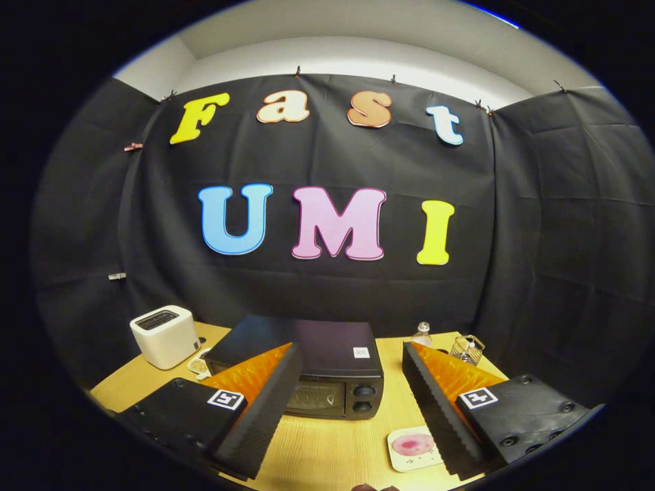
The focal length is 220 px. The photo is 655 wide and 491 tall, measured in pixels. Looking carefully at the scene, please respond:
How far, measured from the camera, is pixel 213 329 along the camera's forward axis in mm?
800

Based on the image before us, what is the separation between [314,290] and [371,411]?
1.966ft

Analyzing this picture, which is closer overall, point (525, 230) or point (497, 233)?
point (525, 230)

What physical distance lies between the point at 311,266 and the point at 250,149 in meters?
0.621

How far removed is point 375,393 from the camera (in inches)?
11.73

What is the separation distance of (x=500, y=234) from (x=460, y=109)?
2.696ft

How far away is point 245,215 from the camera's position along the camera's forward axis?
2.778 feet

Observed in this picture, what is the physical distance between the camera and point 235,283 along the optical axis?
0.863 metres

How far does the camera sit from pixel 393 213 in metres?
0.855

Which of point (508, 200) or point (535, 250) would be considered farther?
point (508, 200)

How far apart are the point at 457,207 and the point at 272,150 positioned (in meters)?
0.843

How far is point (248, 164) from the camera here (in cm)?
83.1

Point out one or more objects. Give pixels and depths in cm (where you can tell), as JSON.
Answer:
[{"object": "small bottle", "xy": [421, 334], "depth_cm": 49.7}, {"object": "wooden table", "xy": [332, 443]}, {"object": "black toaster oven", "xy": [332, 367], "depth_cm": 32.3}, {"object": "clear glass mug", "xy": [468, 350]}, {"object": "white toaster", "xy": [165, 336]}]

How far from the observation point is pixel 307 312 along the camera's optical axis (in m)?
0.871

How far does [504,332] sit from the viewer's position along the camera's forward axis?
2.404ft

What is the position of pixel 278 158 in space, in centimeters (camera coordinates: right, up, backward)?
(-20.8, 40.4, -83.4)

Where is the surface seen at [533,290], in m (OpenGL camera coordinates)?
(0.872, -0.211, -0.630)
